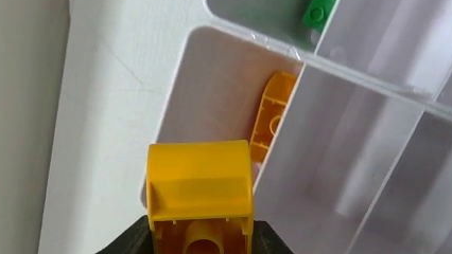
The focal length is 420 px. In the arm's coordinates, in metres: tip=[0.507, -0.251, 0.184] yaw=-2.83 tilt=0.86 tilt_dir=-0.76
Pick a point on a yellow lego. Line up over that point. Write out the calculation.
Yellow lego: pixel (201, 228)
Spot straight below the gripper: (205, 229)
Offset right in the image ≈ 0.008 m
Offset up in the image ≈ 0.006 m
Image right, in the arm's axes = (cos(yaw), sin(yaw)) = (cos(-2.83), sin(-2.83)) = (-0.952, -0.307)
Image up, in the arm's axes = (-sin(yaw), cos(yaw)) = (0.307, -0.952)
Move = offset right × image right + offset up × image up = 0.008 × (-0.952, -0.307) + 0.006 × (0.307, -0.952) = (-0.006, -0.008) m
Goal = tip + move = (0.507, -0.251) + (-0.006, -0.008) = (0.501, -0.259) m
Distance to move = √((-0.006)² + (-0.008)²) = 0.010 m
Lined up already (within 0.02 m)? 0.010 < 0.02, so yes
